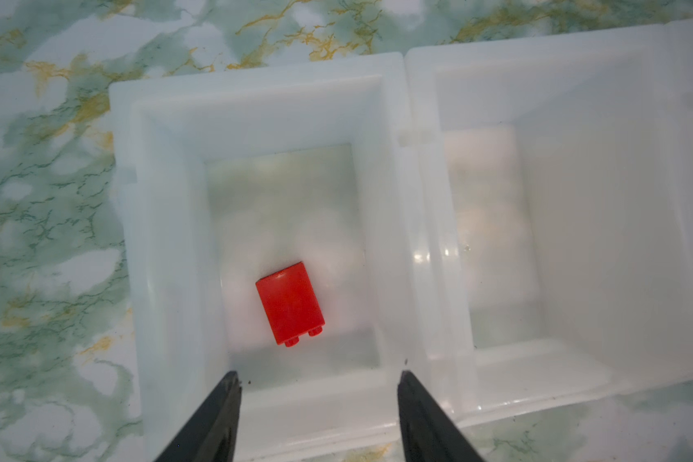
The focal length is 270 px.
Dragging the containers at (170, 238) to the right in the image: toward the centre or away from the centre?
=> toward the centre
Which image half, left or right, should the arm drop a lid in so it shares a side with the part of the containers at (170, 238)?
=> left
